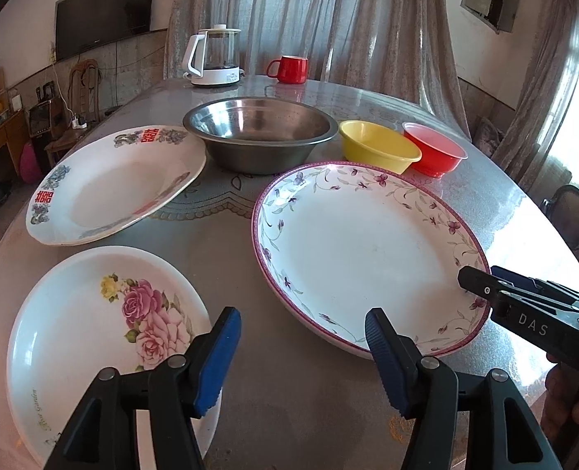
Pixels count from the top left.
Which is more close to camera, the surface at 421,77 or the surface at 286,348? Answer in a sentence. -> The closer one is the surface at 286,348.
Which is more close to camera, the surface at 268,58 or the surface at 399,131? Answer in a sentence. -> The closer one is the surface at 399,131.
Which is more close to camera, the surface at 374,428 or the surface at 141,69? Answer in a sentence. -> The closer one is the surface at 374,428.
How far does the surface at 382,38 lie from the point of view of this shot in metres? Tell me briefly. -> About 1.31 metres from the camera.
